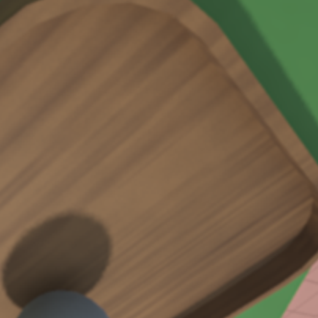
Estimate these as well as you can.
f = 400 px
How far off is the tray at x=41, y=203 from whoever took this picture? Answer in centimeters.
Roughly 13.0 cm
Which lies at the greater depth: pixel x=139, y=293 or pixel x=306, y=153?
Pixel x=139, y=293
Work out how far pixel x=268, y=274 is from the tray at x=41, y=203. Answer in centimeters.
Roughly 12.4 cm
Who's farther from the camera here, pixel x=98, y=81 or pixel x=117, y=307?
Pixel x=117, y=307
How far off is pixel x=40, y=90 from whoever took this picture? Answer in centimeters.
Roughly 10.3 cm
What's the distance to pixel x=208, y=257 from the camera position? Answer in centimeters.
Roughly 19.3 cm
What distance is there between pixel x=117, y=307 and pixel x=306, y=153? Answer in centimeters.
Roughly 10.4 cm
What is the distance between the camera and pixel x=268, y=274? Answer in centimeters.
Roughly 21.3 cm
